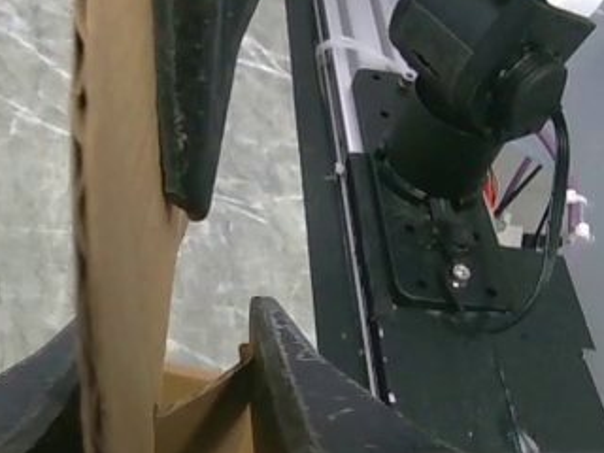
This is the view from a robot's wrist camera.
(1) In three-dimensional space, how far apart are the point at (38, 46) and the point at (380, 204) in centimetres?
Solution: 24.6
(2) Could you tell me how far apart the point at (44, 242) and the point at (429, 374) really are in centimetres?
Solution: 20.6
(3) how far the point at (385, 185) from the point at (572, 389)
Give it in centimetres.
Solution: 15.1
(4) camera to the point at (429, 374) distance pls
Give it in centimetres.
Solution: 37.7
